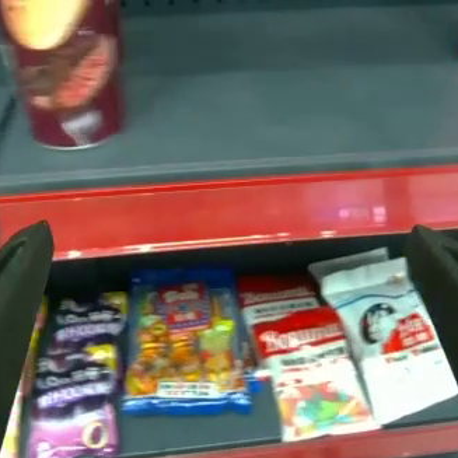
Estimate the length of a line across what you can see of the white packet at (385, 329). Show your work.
Real size ≈ 21.2 cm
Endpoints: (360, 267), (419, 410)
Apparent size = √((419 - 360)² + (410 - 267)²) = 155 px
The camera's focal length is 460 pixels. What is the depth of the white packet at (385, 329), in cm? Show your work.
Distance = focal length × real size / apparent size = 460 × 21.2 / 155 = 62.9 cm
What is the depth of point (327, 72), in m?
0.378
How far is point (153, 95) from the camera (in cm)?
34.6
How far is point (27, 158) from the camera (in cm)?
28.4
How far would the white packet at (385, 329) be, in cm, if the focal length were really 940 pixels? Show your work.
Distance = focal length × real size / apparent size = 940 × 21.2 / 155 = 128.6 cm
